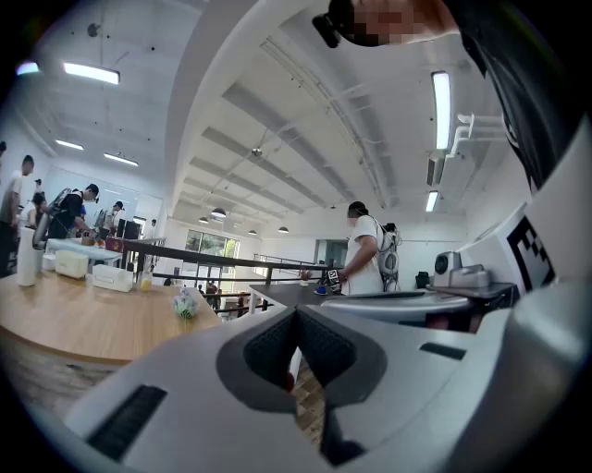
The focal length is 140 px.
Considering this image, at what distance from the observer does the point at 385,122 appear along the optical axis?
1.757 metres

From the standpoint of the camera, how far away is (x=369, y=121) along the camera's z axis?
181.7cm

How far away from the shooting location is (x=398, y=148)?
2228mm
